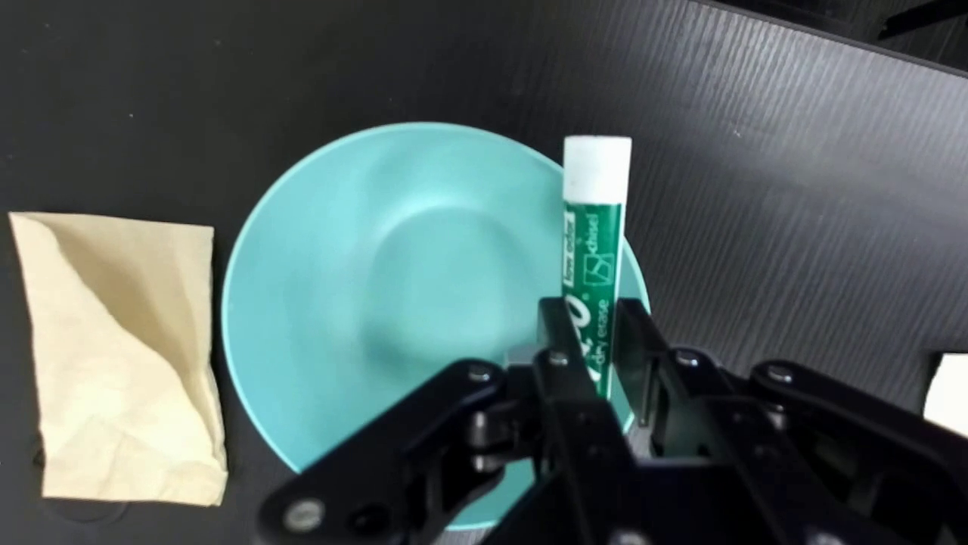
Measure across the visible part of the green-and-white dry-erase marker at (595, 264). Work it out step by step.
Real span ~ 1.7 cm
Edges: (563, 262), (620, 266)
Apparent span = sqrt((620 - 563)**2 + (266 - 262)**2) = 57 px
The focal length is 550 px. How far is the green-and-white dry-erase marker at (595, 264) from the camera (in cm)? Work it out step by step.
Depth = focal length * real span / apparent span = 550 * 1.7 / 57 = 16.4 cm
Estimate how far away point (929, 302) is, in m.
0.265
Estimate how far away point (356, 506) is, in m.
0.085
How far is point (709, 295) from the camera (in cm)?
27.7
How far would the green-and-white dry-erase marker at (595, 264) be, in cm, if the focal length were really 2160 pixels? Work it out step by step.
Depth = focal length * real span / apparent span = 2160 * 1.7 / 57 = 64.4 cm
